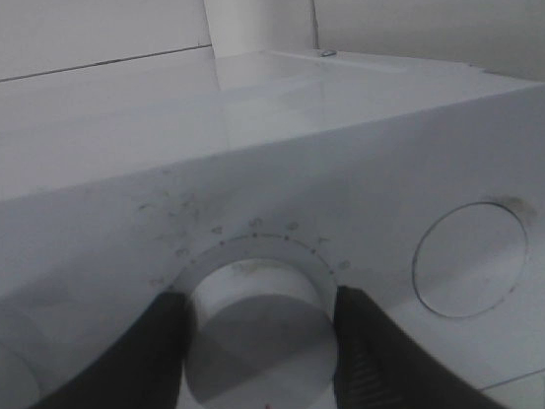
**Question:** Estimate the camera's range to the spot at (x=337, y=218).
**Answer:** About 13.0 cm from the camera.

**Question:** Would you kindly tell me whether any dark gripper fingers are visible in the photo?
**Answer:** Yes, two dark gripper fingers are visible near the bottom.

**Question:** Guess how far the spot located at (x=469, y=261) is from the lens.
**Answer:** About 14.4 cm.

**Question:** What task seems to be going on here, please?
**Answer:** Gripping or turning a round knob

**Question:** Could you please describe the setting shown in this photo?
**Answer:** It is a close-up of a white, appliance-like panel with a flat top and small markings on its front.

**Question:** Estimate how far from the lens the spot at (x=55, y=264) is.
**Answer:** Roughly 11.7 cm.

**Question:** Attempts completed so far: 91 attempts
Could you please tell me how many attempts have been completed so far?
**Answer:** 91 attempts

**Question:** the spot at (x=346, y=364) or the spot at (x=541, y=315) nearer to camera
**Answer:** The nearer one is the spot at (x=346, y=364).

